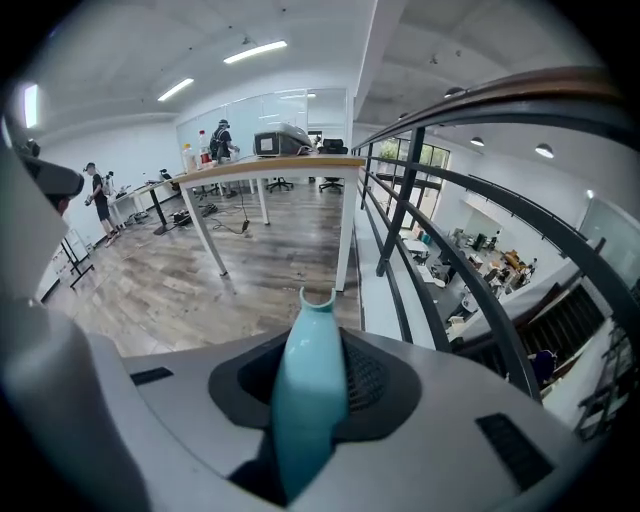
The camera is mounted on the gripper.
[request] What is the distance between the camera and point [293, 281] in m? Just the number.
[reply] 1.05
[request] For point [303, 182] and point [358, 207], whose distance to the camera is larger?
[reply] point [303, 182]
[request] What's the distance from my viewpoint to point [330, 120] in m? Just the number.
[reply] 4.58
